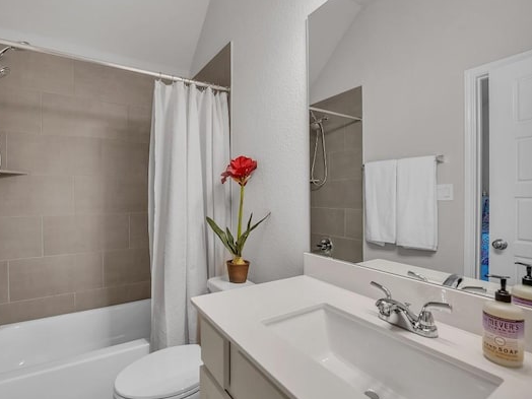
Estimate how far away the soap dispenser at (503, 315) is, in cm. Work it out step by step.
Endpoints: (504, 276), (503, 366)
Physical size ~ 17.6 cm
Apparent size = sqrt((504 - 503)**2 + (366 - 276)**2) = 90 px
Focal length ~ 280 px
Distance from the camera = focal length * physical size / apparent size = 280 * 17.6 / 90 = 54.8 cm
